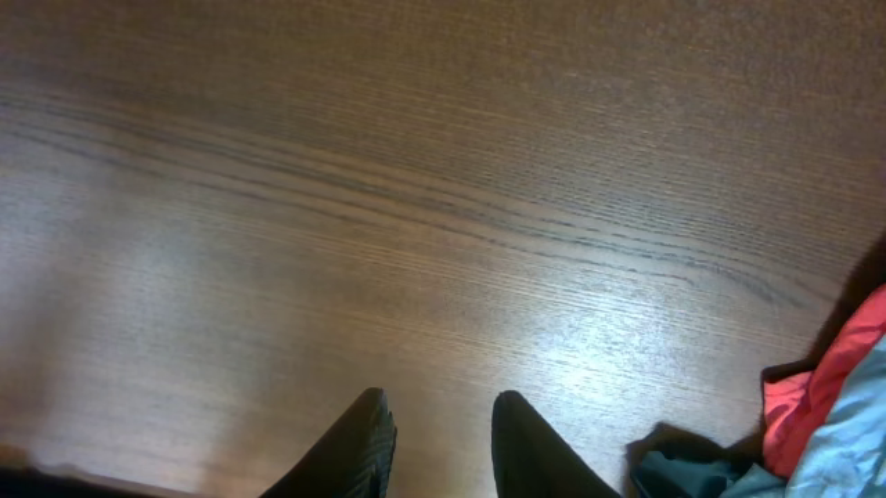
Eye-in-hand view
Q: Looking at the gripper, is the light grey-blue garment at column 841, row 472 off to its left or its right?
(a) left (b) right
A: (b) right
Q: In the direction the gripper is pointing, how far off is the light grey-blue garment at column 841, row 472?
(a) 0.068 m (b) 0.114 m
A: (b) 0.114 m
Q: Give the vertical distance between the gripper's pointing direction and the light grey-blue garment at column 841, row 472 in the hand-mounted camera view.
(a) 0.158 m down (b) 0.158 m up
A: (a) 0.158 m down
